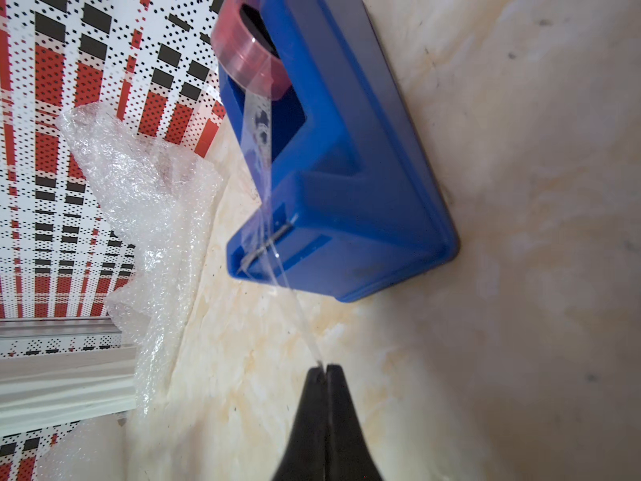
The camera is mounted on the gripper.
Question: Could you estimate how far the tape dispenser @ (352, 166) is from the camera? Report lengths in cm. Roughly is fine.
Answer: 8 centimeters.

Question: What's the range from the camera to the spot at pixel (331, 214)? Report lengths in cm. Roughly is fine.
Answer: 7 centimeters.

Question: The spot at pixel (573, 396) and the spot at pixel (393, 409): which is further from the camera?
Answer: The spot at pixel (393, 409).

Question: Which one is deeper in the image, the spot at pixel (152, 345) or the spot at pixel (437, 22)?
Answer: The spot at pixel (152, 345).

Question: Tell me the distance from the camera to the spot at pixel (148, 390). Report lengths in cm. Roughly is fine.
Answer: 37 centimeters.

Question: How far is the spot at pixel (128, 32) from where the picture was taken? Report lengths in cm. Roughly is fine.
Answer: 30 centimeters.

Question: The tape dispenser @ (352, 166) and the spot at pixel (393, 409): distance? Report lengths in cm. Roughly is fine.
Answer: 9 centimeters.

